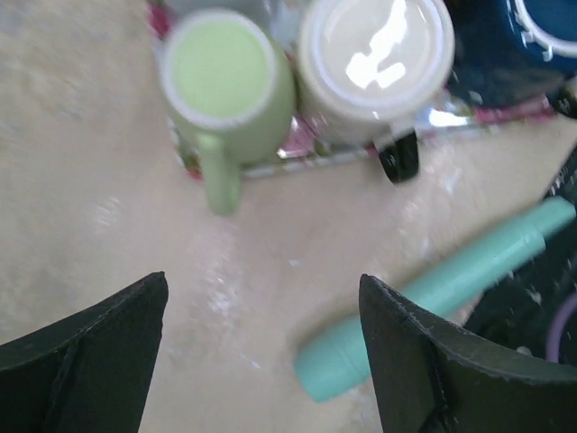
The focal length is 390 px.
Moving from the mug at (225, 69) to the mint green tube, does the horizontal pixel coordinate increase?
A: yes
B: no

A

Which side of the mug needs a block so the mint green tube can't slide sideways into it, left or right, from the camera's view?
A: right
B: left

A

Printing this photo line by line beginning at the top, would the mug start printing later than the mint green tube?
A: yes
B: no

B

